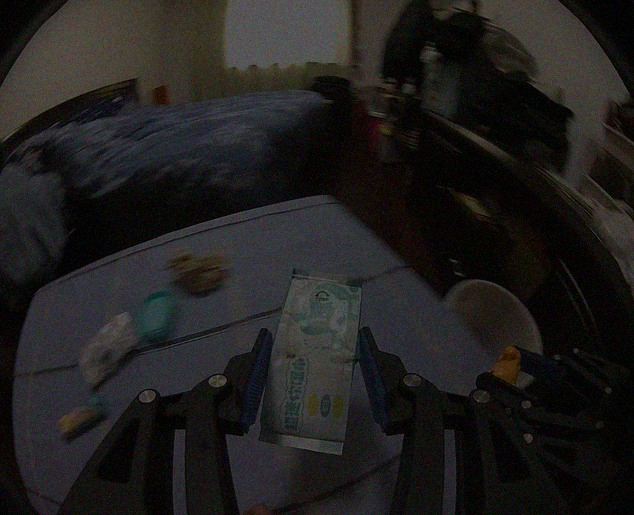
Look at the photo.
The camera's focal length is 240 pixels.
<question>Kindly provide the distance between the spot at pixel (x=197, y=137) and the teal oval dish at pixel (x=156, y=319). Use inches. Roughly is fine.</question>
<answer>19 in</answer>
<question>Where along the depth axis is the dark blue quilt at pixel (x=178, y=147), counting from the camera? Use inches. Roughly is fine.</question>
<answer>17 in</answer>
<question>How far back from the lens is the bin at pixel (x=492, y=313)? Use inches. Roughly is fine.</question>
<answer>15 in</answer>
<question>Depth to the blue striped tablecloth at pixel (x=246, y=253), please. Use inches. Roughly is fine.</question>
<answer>11 in</answer>
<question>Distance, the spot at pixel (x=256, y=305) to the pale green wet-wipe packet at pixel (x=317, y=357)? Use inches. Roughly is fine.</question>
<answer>5 in</answer>
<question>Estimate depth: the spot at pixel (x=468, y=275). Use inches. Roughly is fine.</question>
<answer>27 in</answer>
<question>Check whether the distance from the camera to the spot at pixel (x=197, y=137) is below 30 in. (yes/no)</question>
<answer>yes</answer>
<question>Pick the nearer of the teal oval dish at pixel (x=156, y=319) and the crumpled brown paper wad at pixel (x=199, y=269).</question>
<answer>the teal oval dish</answer>
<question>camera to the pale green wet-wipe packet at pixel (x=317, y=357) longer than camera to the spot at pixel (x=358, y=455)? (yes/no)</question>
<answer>no</answer>
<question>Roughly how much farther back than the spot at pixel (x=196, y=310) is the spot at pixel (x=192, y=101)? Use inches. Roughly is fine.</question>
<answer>83 in</answer>
